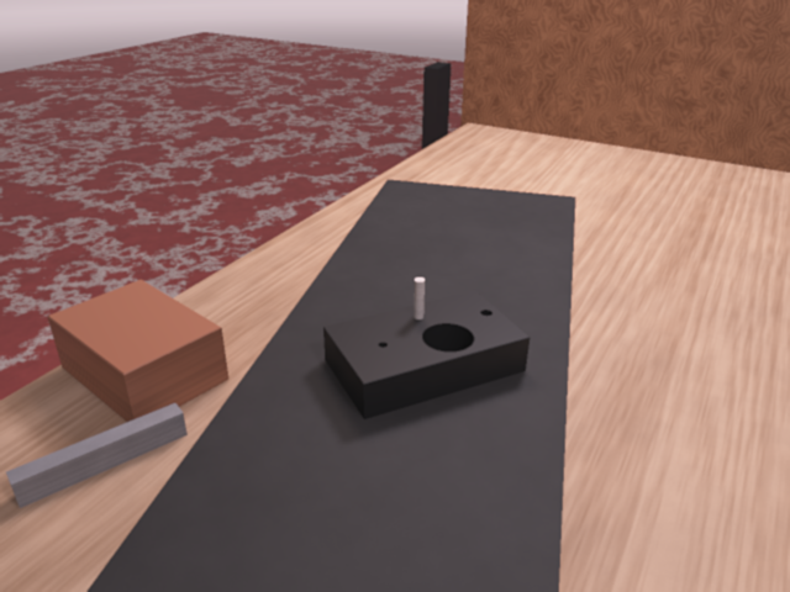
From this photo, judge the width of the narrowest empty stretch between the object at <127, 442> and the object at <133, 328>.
1.1cm
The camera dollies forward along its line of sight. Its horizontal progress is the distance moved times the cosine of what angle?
30 deg
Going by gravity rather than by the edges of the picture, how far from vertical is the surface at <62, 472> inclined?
0 deg
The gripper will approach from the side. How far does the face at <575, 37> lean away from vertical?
0 deg
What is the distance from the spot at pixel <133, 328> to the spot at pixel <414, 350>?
19.1cm
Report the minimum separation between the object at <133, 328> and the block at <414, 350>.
7.1cm
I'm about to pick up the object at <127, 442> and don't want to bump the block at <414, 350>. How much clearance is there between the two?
10.8cm
